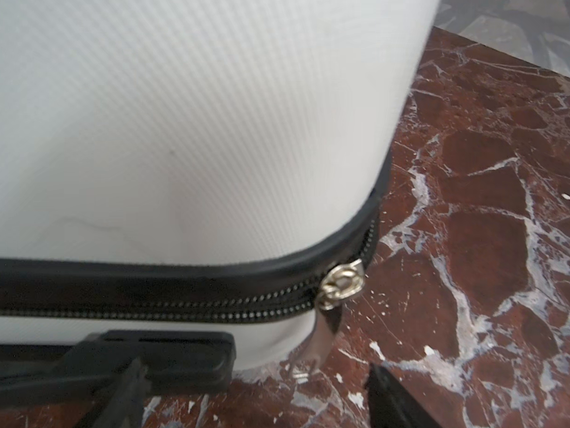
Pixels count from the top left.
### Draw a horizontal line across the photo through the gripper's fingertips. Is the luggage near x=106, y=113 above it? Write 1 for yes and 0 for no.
1

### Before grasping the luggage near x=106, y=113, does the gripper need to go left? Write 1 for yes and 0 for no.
1

